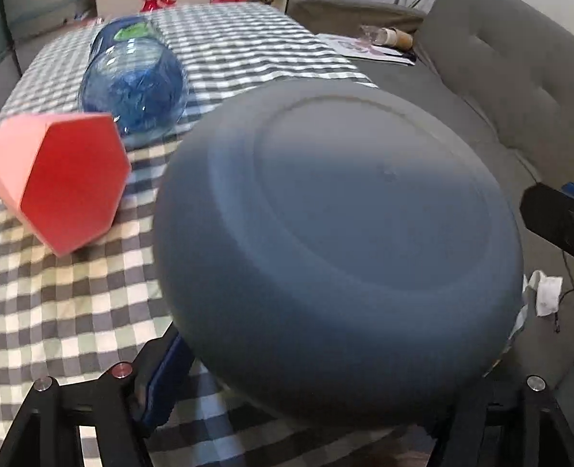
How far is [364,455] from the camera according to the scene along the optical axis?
0.099 metres

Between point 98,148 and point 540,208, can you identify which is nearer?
point 540,208

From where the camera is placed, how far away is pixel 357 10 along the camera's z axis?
812 mm

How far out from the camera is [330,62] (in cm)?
28.1

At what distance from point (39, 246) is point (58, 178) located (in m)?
0.061

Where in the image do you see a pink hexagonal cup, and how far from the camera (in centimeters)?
(55, 173), 9.2 centimeters

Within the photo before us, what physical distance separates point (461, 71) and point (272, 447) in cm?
109.7

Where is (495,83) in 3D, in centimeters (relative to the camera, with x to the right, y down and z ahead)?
(64.6, -46.5, 65.8)

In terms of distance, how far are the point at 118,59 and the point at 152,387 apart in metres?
0.168

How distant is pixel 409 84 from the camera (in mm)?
752

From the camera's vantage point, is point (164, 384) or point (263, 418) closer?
point (164, 384)

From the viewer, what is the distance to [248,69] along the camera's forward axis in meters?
0.246

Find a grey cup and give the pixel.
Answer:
(338,251)

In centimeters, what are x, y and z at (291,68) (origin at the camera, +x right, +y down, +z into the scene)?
(0.4, -16.2, 25.9)

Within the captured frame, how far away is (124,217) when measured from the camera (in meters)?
0.145

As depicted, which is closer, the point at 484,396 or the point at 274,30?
the point at 484,396

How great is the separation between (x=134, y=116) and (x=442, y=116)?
774 millimetres

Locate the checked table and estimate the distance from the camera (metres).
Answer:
(59, 314), 0.109 metres

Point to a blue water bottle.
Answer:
(134, 82)

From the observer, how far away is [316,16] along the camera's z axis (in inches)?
31.93

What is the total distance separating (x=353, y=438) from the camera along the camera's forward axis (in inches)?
4.03
